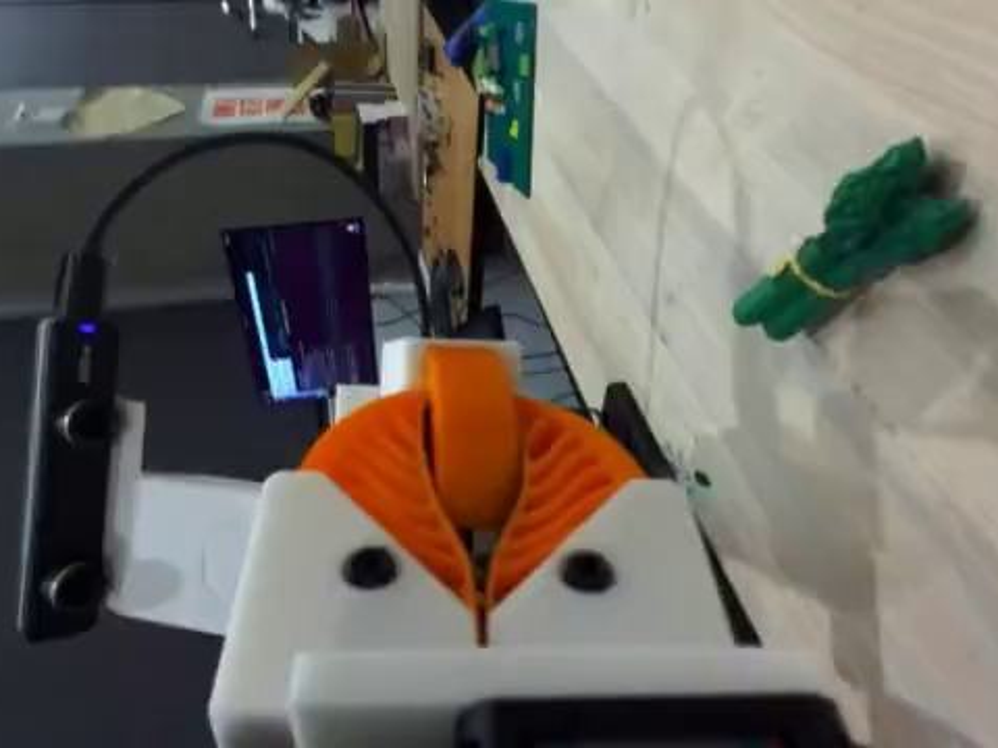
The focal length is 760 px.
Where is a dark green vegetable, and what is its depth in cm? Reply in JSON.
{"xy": [857, 235], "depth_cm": 23.6}
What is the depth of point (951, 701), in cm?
24.6
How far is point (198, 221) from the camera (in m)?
3.598
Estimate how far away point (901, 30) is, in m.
0.242
